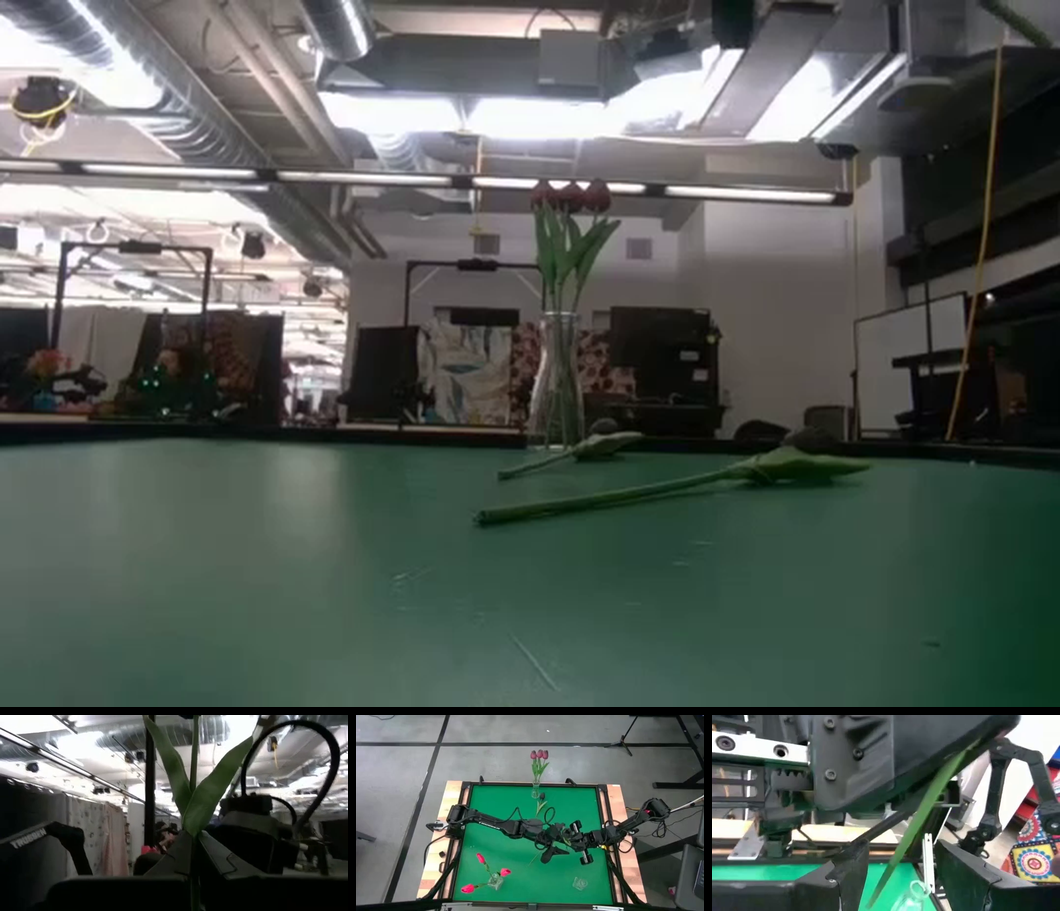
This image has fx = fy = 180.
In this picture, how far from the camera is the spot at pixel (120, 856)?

2.90 m

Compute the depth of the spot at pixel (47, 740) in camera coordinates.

2.43 m

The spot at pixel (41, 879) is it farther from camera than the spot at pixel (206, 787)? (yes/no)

Yes

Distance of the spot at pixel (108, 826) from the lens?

2.64 m

